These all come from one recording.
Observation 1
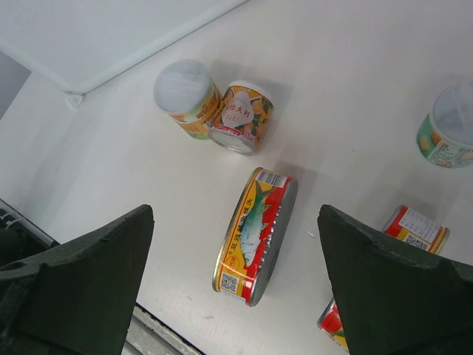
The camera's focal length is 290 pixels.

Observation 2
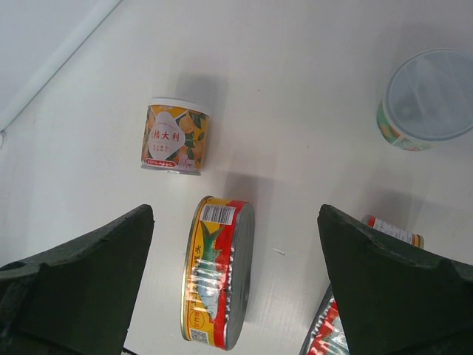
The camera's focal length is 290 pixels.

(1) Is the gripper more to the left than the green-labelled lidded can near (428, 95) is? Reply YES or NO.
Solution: YES
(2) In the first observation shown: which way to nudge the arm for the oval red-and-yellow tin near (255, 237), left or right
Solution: Right
